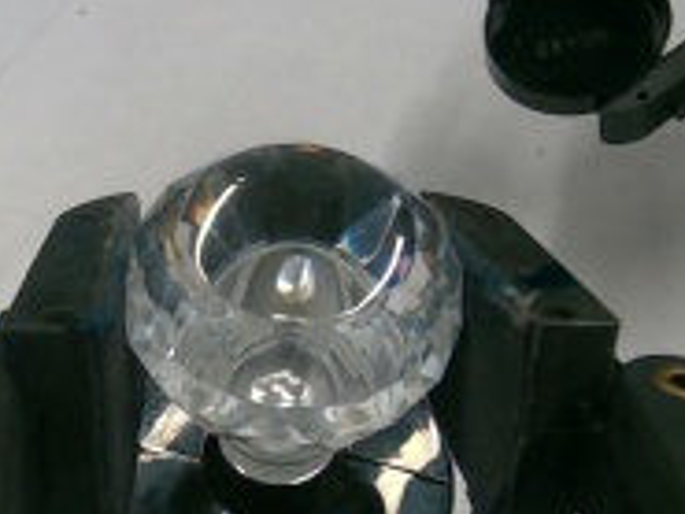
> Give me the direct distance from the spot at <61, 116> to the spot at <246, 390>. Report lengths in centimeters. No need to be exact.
Approx. 32 cm
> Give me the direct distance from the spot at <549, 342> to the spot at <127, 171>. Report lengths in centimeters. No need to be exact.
Approx. 29 cm
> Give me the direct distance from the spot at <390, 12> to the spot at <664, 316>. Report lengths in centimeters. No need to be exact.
Approx. 23 cm
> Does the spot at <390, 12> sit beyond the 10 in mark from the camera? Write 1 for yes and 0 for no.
1
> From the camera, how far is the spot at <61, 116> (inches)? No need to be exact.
Approx. 15 in
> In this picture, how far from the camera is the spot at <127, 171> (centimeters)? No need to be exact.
Approx. 35 cm
